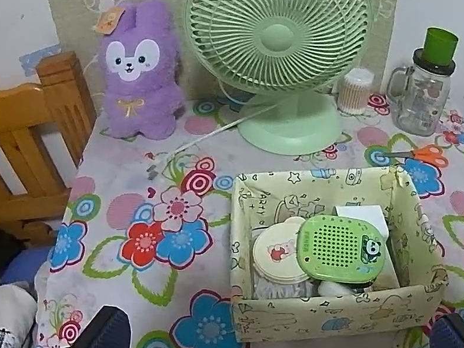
- Using column numbers that increase to the right, is the column of the white block seen at (361, 213) the smaller number compared with the green desk fan?
- No.
- Does moving the purple plush a short way to the right in the image take it farther from the white block seen at (361, 213)?
- No.
- Placing cropped thumbnails of the green desk fan and the purple plush side by side in their original left-to-right order, which would be at the left end, the green desk fan or the purple plush?
- The purple plush.
- In an unaltered print of this photo, which half, right or left, should you tell a friend to check for the part of the cotton-swab tub seen at (355, 89)?
- Right.
